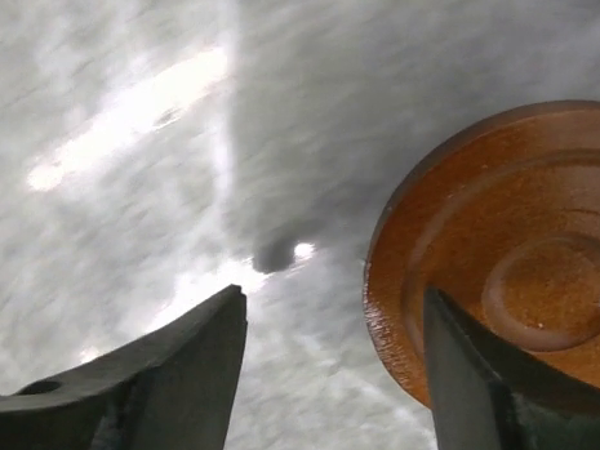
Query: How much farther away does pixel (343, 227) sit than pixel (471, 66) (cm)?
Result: Approximately 2.4cm
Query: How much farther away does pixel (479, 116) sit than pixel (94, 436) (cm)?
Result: Approximately 6.6cm
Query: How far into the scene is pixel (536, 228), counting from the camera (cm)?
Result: Approximately 13.1cm
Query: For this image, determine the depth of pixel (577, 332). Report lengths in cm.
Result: Approximately 14.0cm
